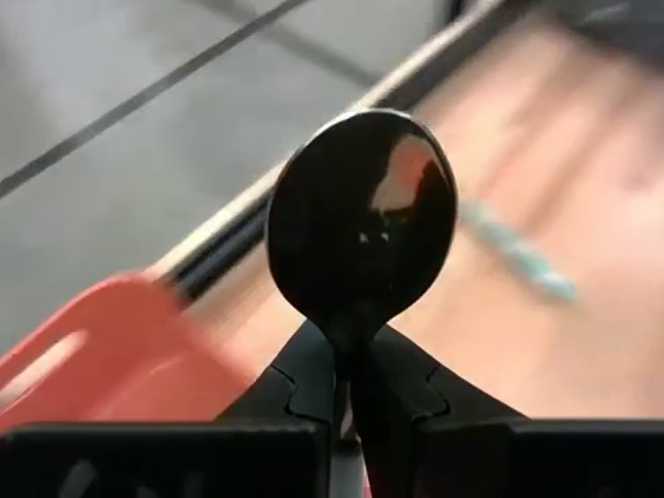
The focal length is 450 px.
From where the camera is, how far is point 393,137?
0.077 m

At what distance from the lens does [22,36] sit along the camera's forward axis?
2.003m

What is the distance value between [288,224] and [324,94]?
6.015 feet

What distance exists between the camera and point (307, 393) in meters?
0.064

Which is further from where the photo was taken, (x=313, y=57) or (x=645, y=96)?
(x=313, y=57)

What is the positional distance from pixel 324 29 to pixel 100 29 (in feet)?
3.456

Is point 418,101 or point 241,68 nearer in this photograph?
point 418,101

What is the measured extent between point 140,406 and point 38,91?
2.047 m

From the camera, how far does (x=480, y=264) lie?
311mm

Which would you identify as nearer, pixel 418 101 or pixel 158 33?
pixel 418 101

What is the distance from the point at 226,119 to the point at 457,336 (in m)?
1.626

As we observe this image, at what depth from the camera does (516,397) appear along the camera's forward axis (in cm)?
26.3

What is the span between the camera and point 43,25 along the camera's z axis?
205.3cm

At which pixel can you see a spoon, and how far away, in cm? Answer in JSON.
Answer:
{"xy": [363, 227], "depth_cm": 8.0}

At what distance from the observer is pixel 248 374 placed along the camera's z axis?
0.789ft

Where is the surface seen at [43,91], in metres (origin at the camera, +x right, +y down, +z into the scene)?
(-1.209, -0.658, 1.793)

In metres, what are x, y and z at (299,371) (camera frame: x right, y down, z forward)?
(-0.005, 0.020, 0.071)

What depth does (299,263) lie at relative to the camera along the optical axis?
8.1 cm
